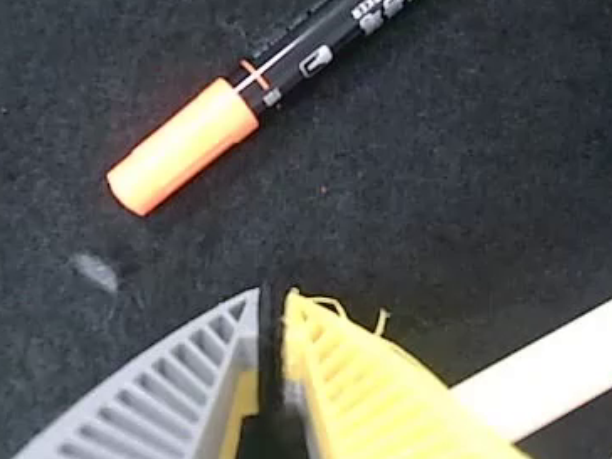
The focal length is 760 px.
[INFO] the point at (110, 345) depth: 14 centimeters.
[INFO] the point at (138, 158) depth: 13 centimeters.
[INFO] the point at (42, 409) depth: 14 centimeters.
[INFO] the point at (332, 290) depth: 14 centimeters.
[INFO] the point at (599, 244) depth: 14 centimeters.
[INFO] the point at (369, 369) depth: 11 centimeters.
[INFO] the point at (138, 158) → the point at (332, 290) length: 4 centimeters.
